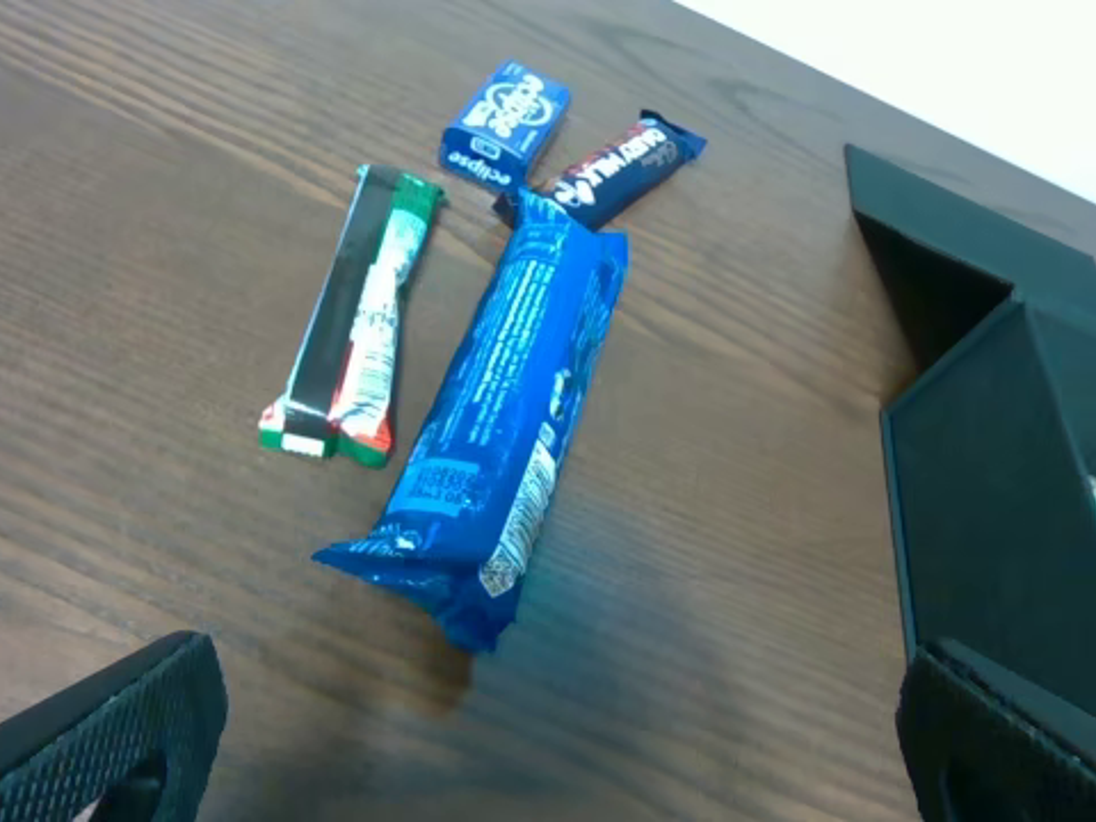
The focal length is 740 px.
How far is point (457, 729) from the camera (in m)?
0.199
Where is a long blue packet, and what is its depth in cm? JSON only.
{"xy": [446, 546], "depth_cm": 18.6}
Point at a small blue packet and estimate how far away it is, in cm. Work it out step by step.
Location: (501, 129)
Edges: (468, 105), (543, 148)
Size in pixels = √((543 − 468)² + (148 − 105)²) = 86 px
Actual size ≈ 3.9 cm
Distance = focal length × actual size / size in pixels = 740 × 3.9 / 86 = 33.6 cm
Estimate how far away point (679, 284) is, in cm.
34.4
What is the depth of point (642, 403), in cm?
29.2
